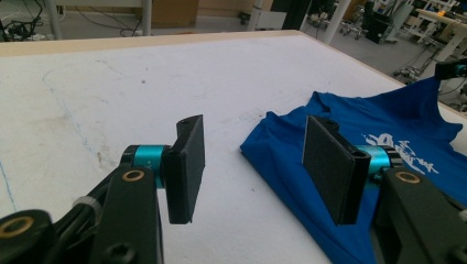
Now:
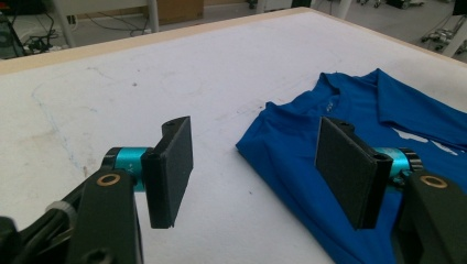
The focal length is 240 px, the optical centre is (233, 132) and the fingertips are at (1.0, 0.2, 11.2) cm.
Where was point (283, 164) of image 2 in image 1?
[284, 166]
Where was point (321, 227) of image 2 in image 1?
[314, 222]
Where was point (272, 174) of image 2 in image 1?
[273, 174]
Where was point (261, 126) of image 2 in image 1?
[262, 132]
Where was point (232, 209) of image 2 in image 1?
[237, 203]
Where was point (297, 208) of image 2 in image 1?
[295, 205]
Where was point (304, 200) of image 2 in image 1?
[301, 198]
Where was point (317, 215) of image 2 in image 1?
[312, 211]
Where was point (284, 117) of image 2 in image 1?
[282, 126]
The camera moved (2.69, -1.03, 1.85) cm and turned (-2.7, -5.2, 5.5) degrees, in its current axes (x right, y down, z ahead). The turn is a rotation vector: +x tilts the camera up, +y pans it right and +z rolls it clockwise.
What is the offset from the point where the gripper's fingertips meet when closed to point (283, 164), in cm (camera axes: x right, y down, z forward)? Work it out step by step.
Match in image 1: (284, 166)
Lens distortion: small
Corrected for the turn = (284, 166) rotated by (2.7, 5.2, -5.5) degrees = (309, 149)
Shift in x = 309 - 283 = 26 px
Pixels from centre = 309 - 233 = 76 px
Depth = (focal length * move right - pixels from centre * move ahead) / shift = (240 * 2.69 - 76 * 1.85) / 26 = (645.6 - 140.6) / 26 = 505 / 26 = 19.4 cm
Right of the camera = (x - centre x) * depth / focal length = (283 - 233) * 19.4 / 240 = 4.0 cm
Down from the camera = (y - centre y) * depth / focal length = (164 - 132) * 19.4 / 240 = 2.6 cm
Offset = (right, down, depth) - fingertips = (4.0, 2.6, 19.4) - (1.0, 0.2, 11.2) = (3.0, 2.4, 8.2) cm
Is that point where the fingertips would close? no
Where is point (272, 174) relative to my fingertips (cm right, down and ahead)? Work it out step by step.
Match in image 1: (273, 174)
Lens distortion: small
Corrected for the turn = (273, 174) rotated by (2.7, 5.2, -5.5) degrees = (299, 158)
Shift in x = 299 - 272 = 27 px
Pixels from centre = 299 - 233 = 66 px
Depth = (focal length * move right - pixels from centre * move ahead) / shift = (240 * 2.69 - 66 * 1.85) / 27 = (645.6 - 122.1) / 27 = 523.5 / 27 = 19.4 cm
Right of the camera = (x - centre x) * depth / focal length = (272 - 233) * 19.4 / 240 = 3.2 cm
Down from the camera = (y - centre y) * depth / focal length = (174 - 132) * 19.4 / 240 = 3.4 cm
Offset = (right, down, depth) - fingertips = (3.2, 3.4, 19.4) - (1.0, 0.2, 11.2) = (2.2, 3.2, 8.2) cm
Is that point where the fingertips would close? no
